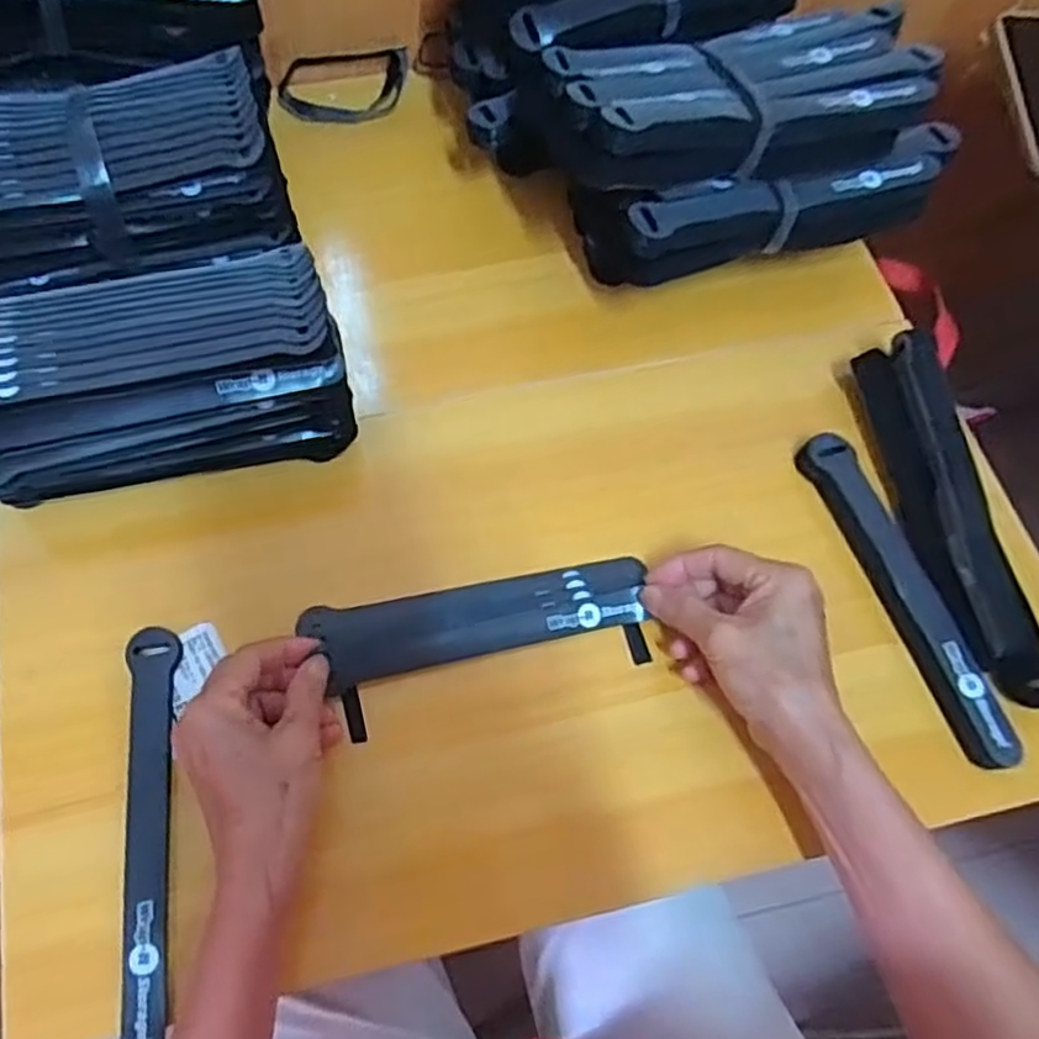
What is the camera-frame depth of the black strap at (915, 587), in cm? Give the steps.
Edge pixels: (813, 436), (1007, 767)
True size across the line of sight ≈ 21.6 cm
Size in pixels = √((1007 − 813)² + (767 − 436)²) = 384 px
Focal length ≈ 800 px
Distance = focal length × true size ÷ size in pixels = 800 × 21.6 ÷ 384 = 45.0 cm
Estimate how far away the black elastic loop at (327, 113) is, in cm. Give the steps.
Edge pixels: (275, 91), (407, 77)
True size across the line of sight ≈ 10.0 cm
Size in pixels = √((407 − 275)² + (91 − 77)²) = 133 px
Distance = focal length × true size ÷ size in pixels = 800 × 10.0 ÷ 133 = 60.2 cm
